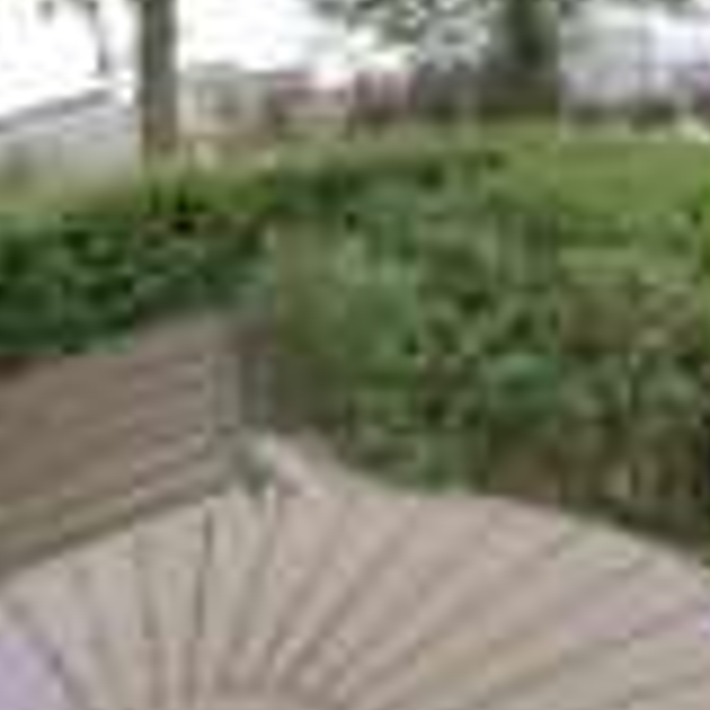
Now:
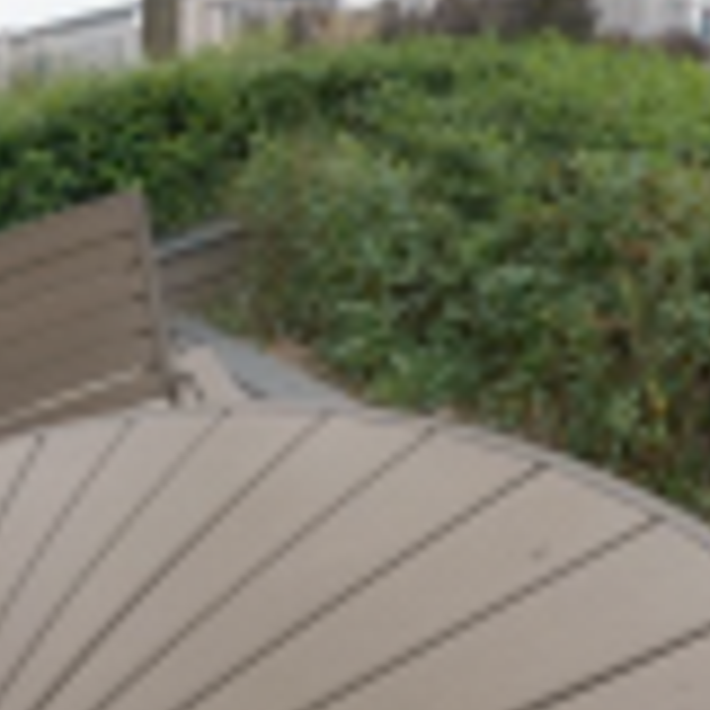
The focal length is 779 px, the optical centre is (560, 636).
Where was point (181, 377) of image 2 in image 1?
[262, 471]
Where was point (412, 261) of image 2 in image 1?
[422, 356]
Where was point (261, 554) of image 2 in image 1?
[415, 589]
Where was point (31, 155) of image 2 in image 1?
[50, 254]
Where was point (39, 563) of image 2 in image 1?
[255, 600]
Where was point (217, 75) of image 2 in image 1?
[220, 176]
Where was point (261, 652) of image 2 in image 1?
[432, 640]
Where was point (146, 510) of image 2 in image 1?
[324, 566]
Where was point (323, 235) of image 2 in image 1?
[338, 332]
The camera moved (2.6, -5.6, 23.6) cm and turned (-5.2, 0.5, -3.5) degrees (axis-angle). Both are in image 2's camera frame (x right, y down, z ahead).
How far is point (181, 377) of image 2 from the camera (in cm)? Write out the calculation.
In image 1: (262, 471)
Lens distortion: too large to triangulate
Estimated depth ≈ 86.2 cm
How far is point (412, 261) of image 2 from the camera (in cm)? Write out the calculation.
In image 1: (422, 356)
Lens distortion: too large to triangulate
Estimated depth ≈ 208.9 cm
